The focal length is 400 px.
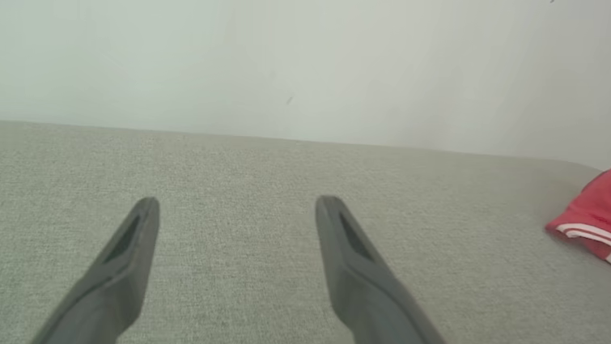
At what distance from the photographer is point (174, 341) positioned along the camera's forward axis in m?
0.170

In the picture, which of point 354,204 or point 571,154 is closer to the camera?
point 354,204

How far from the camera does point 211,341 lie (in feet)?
0.577

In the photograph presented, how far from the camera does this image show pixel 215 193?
11.10 inches

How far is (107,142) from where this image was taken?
1.063 ft

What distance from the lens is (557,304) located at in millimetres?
277

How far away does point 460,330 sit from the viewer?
230 millimetres

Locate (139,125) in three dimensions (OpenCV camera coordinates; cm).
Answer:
(-23.2, -6.8, 52.7)

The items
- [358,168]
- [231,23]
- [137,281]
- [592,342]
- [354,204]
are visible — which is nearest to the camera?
[137,281]

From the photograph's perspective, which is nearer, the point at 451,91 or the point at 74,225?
the point at 74,225

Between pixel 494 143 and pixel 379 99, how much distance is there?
0.262 metres

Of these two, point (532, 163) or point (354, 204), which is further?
point (532, 163)

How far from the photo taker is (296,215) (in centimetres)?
28.4

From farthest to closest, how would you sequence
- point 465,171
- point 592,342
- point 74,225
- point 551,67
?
point 551,67
point 465,171
point 592,342
point 74,225

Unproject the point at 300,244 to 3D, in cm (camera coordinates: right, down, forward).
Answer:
(-0.3, 4.7, 25.6)

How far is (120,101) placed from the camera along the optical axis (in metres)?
0.502

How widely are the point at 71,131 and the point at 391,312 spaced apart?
1.171 ft

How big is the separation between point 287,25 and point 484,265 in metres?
0.390

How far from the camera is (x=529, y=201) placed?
16.52 inches

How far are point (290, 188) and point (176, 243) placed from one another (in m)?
0.117

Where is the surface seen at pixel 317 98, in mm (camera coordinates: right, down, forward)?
(16, -110, 607)

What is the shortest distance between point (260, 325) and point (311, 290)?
4.1 centimetres

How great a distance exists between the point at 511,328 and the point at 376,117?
1.480 ft
